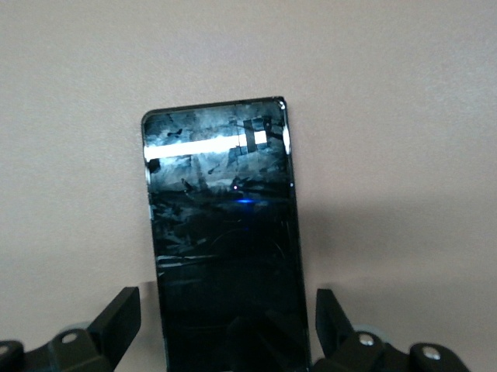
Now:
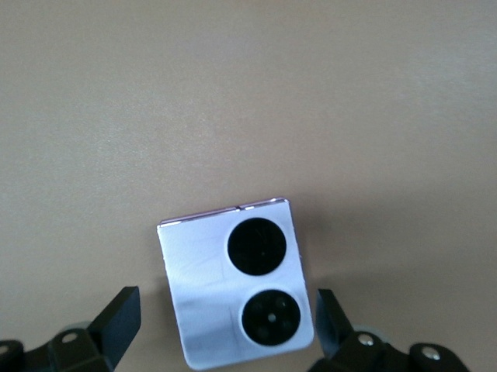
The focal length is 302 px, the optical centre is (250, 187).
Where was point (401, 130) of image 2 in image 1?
[429, 80]
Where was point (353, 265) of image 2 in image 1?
[355, 231]
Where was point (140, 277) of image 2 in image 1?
[109, 217]
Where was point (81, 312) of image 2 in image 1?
[39, 249]
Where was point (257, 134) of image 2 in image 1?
[259, 66]
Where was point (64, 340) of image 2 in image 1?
on the gripper
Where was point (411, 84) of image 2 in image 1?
[448, 25]
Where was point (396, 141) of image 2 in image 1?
[421, 92]
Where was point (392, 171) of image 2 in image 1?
[413, 127]
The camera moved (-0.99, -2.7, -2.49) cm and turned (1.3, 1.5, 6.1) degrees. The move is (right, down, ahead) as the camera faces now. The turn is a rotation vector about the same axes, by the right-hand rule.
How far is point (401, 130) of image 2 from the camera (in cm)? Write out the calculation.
Same point in image 1: (429, 80)
Lens distortion: small
With the camera's turn undone = (429, 80) rotated by (-1.3, -1.5, -6.1) degrees = (405, 72)
Disparity in y = 72 - 130 = -58 px
Pixels from centre = 72 - 187 = -115 px
Depth = (focal length · move down - pixels from centre · move ahead) / disparity = (302 · (-2.7) - (-115) · (-2.49)) / (-58) = (-815.4 - 286.35) / (-58) = -1101.75 / (-58) = 19.0 cm
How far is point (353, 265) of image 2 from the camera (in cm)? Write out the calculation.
Same point in image 1: (355, 231)
Lens distortion: small
With the camera's turn undone = (355, 231) rotated by (-1.3, -1.5, -6.1) degrees = (351, 227)
Disparity in y = 227 - 265 = -38 px
Pixels from centre = 227 - 187 = 40 px
Depth = (focal length · move down - pixels from centre · move ahead) / disparity = (302 · (-2.7) - 40 · (-2.49)) / (-38) = (-815.4 - (-99.6)) / (-38) = -715.8 / (-38) = 18.8 cm
